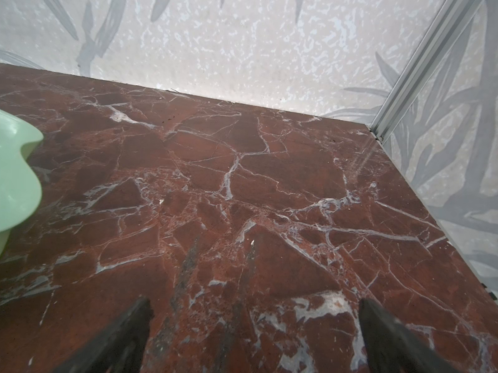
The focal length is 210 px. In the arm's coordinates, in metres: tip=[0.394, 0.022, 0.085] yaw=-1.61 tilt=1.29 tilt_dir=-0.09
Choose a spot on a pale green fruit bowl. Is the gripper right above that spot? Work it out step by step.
Pale green fruit bowl: at (9, 206)
Spot straight below the gripper: (231, 350)
Error right in the picture ~ -0.144 m
Error up in the picture ~ 0.053 m
Picture right, in the arm's axes = (cos(yaw), sin(yaw)) = (cos(-1.61), sin(-1.61)) = (-0.039, -0.999)
Picture up, in the arm's axes = (-sin(yaw), cos(yaw)) = (0.999, -0.039)
Move = error right * picture right + error up * picture up = -0.144 * (-0.039, -0.999) + 0.053 * (0.999, -0.039) = (0.059, 0.142) m
Goal = tip + move = (0.394, 0.022) + (0.059, 0.142) = (0.453, 0.164) m
Distance to move = sqrt(0.059**2 + 0.142**2) = 0.154 m
Lined up (within 0.02 m)? 0.154 >= 0.02, so no
